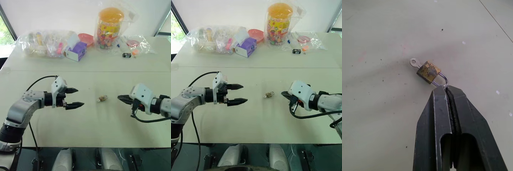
Which is closer to where the photo was taken from, the point at (346,91) or the small key @ (414,63)?
point at (346,91)
Which is closer to where the photo was taken from, the point at (438,125) or the point at (402,76)?
point at (438,125)
Which is closer to where the photo was taken from, the point at (351,121) or the point at (401,98)?
point at (351,121)
